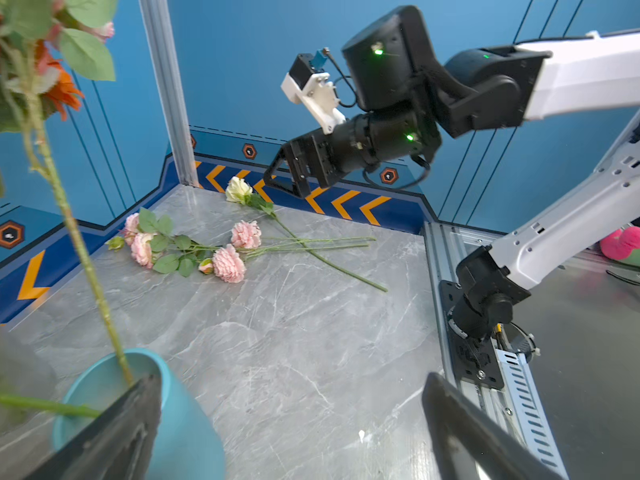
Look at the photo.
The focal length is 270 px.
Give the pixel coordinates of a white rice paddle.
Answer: This image doesn't seem to have a white rice paddle in it.
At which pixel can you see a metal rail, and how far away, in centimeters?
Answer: (435, 266), 64.3 cm
